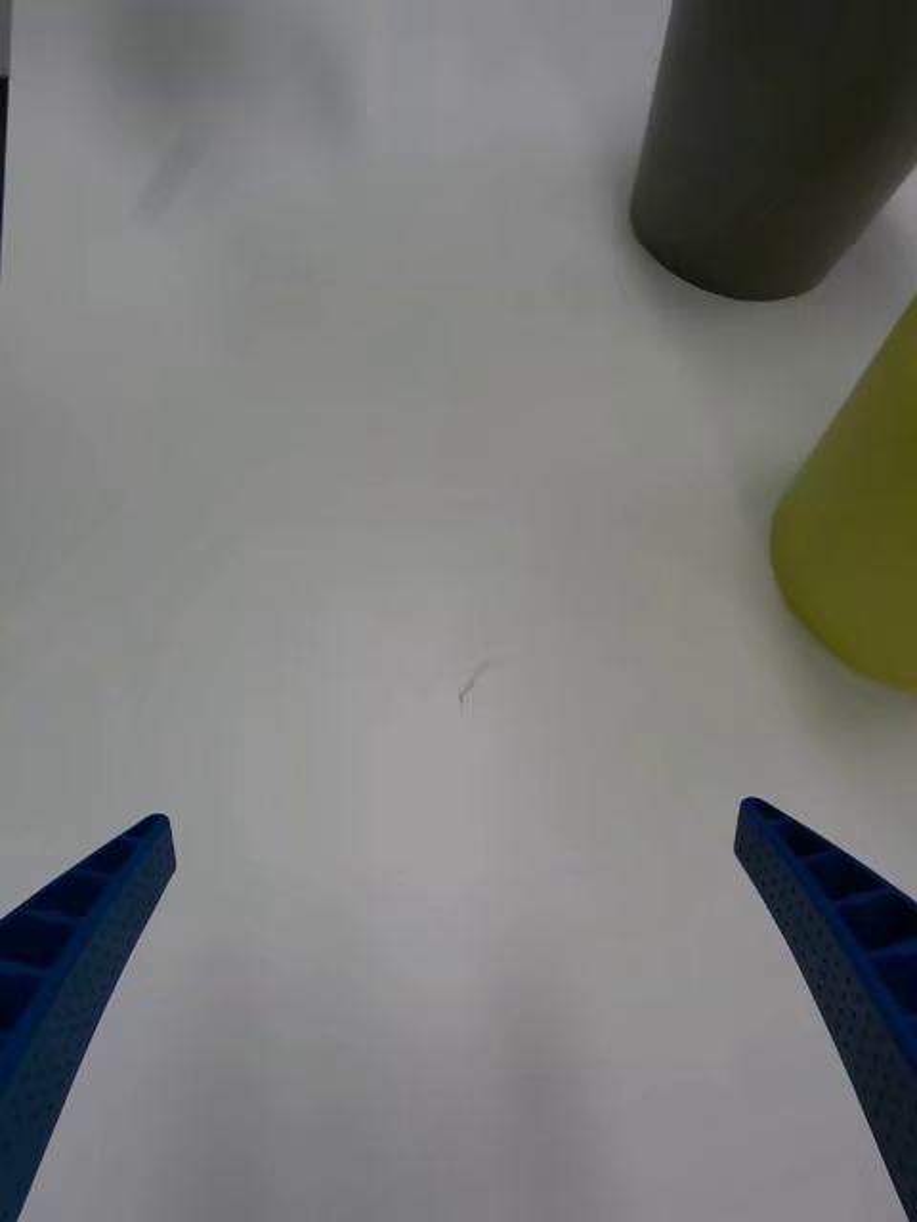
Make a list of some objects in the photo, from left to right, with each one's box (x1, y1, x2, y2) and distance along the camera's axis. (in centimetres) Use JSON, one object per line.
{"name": "dark gray cup", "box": [630, 0, 917, 300], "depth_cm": 40.4}
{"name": "yellow-green cup", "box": [772, 298, 917, 691], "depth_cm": 35.9}

